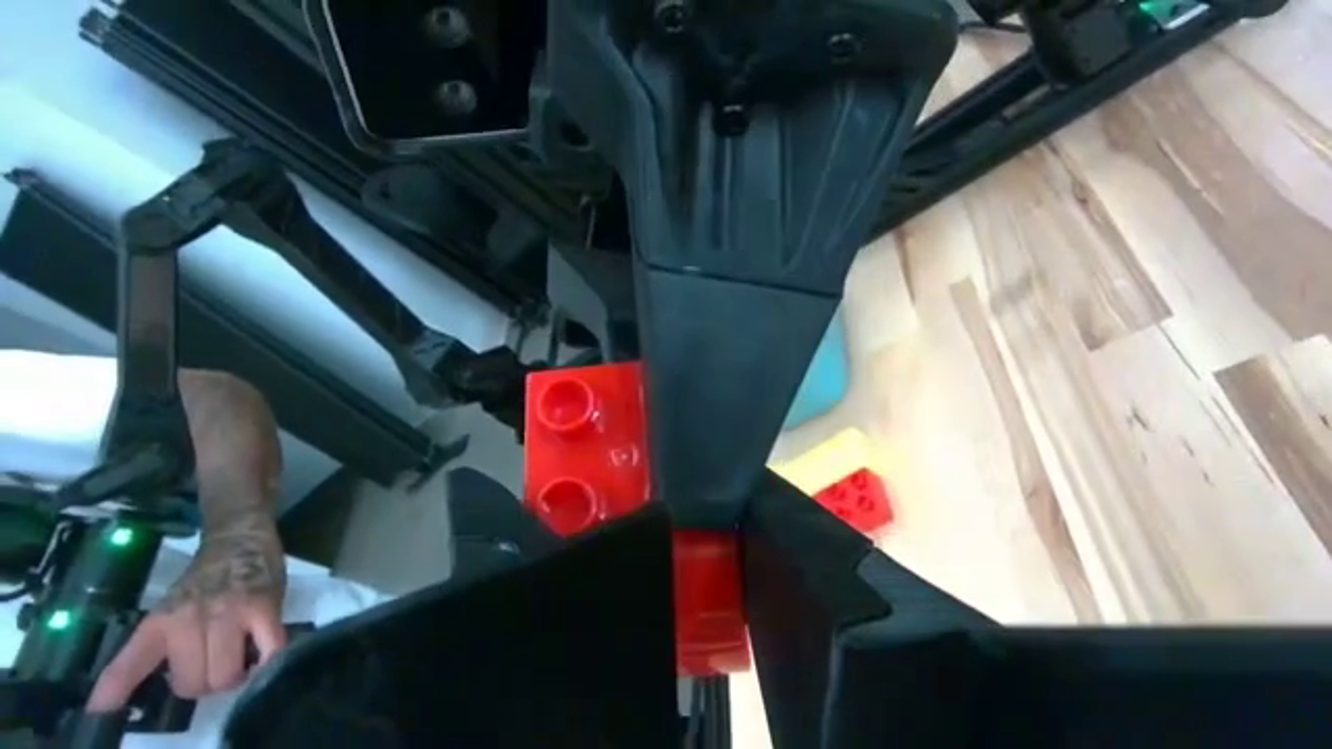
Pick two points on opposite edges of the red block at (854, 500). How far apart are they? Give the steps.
Actual size ≈ 3.7 cm
Endpoints: (842, 478), (872, 531)
Apparent size = √((872 - 842)² + (531 - 478)²) = 61 px
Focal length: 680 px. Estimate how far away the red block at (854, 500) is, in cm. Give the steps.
Distance from the camera = focal length × actual size / apparent size = 680 × 3.7 / 61 = 41.2 cm
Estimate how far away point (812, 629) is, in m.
0.07
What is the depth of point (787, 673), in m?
0.08
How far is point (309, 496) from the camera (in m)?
4.11
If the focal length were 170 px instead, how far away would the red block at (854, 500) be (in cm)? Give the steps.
Distance from the camera = focal length × actual size / apparent size = 170 × 3.7 / 61 = 10.3 cm
